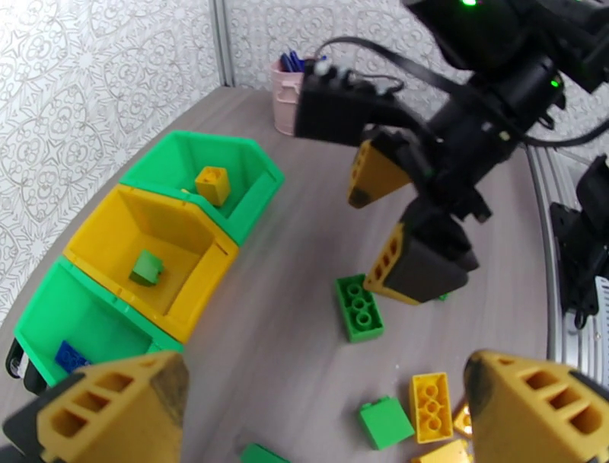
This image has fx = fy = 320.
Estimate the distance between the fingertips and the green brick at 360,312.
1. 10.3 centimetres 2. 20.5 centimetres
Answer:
2.
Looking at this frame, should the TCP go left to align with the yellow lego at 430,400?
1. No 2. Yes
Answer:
1.
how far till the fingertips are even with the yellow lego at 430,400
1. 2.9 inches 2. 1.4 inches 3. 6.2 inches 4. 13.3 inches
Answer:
1.
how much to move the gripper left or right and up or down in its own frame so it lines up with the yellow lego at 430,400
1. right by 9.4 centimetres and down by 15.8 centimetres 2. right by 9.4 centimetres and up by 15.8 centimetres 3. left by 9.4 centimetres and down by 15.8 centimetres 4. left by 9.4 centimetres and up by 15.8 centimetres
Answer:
1.
